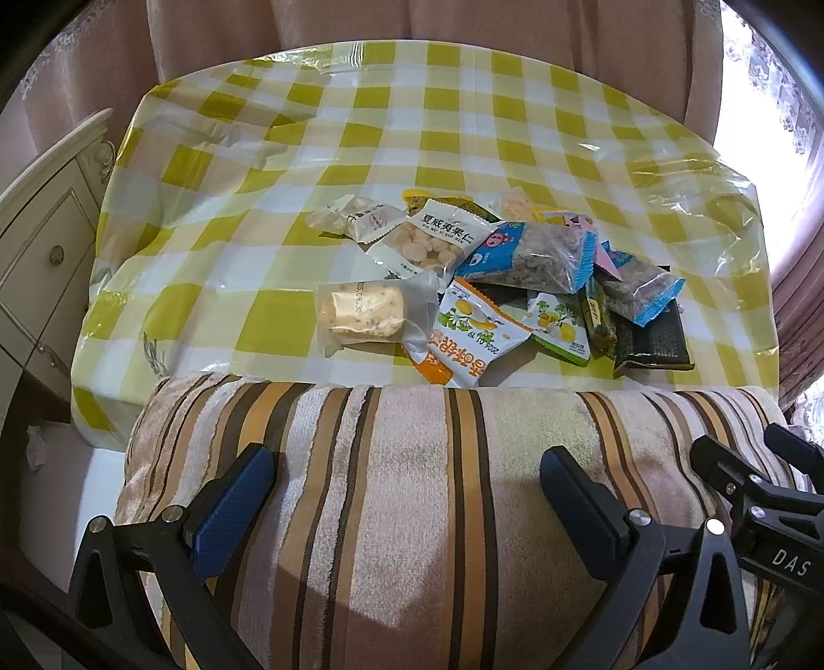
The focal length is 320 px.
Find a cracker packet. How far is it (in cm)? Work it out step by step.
Position in the image: (361, 315)
Edge pixels: (315, 317), (436, 310)
Apparent size = sqrt((436 - 315)^2 + (317 - 310)^2) = 121 px
Real size ≈ 7.8 cm
Distance = focal length * real size / apparent size = 320 * 7.8 / 121 = 20.6 cm
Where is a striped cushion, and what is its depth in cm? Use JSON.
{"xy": [412, 464], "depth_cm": 10.9}
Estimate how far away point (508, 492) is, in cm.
10.1
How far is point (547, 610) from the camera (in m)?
0.07
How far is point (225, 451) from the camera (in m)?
0.11
